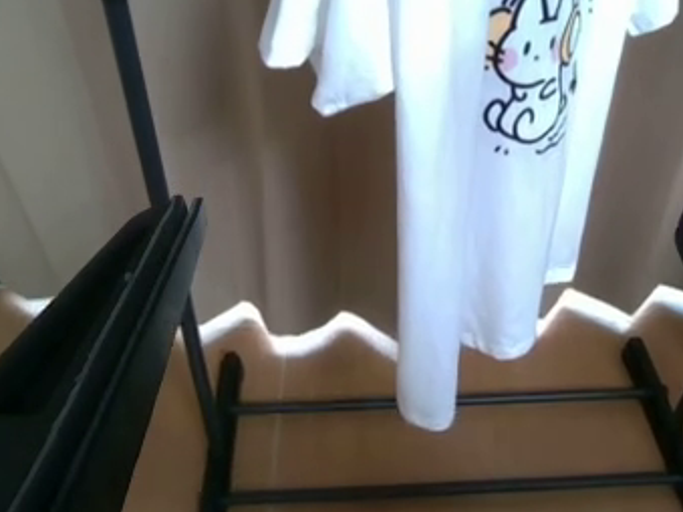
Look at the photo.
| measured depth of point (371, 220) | 45 in |
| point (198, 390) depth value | 39 in |
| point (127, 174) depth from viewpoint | 43 in |
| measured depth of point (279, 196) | 42 in |
